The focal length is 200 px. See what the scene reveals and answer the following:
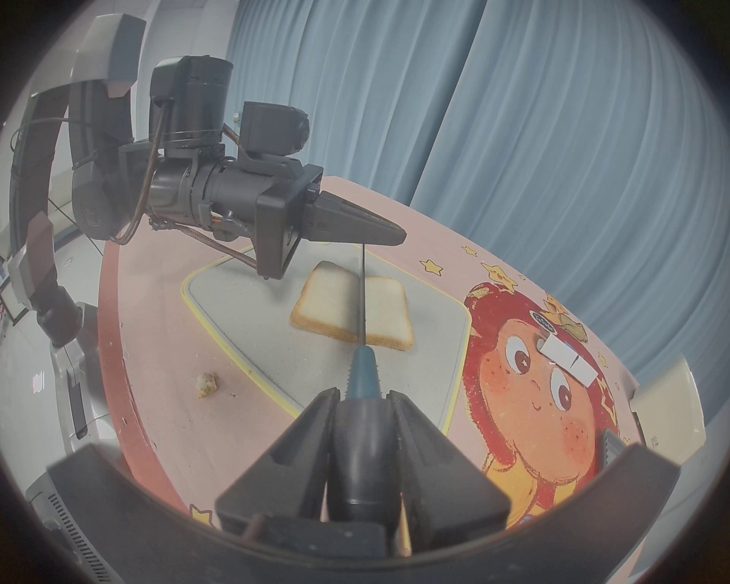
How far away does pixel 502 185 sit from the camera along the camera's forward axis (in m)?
0.690

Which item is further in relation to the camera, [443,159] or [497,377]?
[443,159]

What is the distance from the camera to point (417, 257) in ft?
0.949

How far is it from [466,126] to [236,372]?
1.050 meters

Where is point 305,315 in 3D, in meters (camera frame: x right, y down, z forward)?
(-0.047, 0.017, 0.149)

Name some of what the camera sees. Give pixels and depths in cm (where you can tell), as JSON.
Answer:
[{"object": "bread crumb", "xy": [205, 382], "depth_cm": 10.1}, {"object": "knife blade", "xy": [362, 304]}]

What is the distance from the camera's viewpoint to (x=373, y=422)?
2.49 inches

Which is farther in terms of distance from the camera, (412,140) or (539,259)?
(412,140)

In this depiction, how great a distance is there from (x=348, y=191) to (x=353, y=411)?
0.494 metres

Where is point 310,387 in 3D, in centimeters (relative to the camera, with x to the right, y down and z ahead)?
(-3.7, 6.3, 12.1)

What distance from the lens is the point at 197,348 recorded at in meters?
0.116

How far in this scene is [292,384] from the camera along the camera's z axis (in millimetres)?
119

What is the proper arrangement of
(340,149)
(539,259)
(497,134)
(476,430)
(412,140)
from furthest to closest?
(340,149) → (412,140) → (539,259) → (497,134) → (476,430)

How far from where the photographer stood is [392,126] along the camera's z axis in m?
0.792

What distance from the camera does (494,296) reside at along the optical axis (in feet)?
0.887

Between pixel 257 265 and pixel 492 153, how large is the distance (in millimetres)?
963

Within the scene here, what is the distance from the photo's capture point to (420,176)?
0.866 metres

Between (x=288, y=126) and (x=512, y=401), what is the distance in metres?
0.274
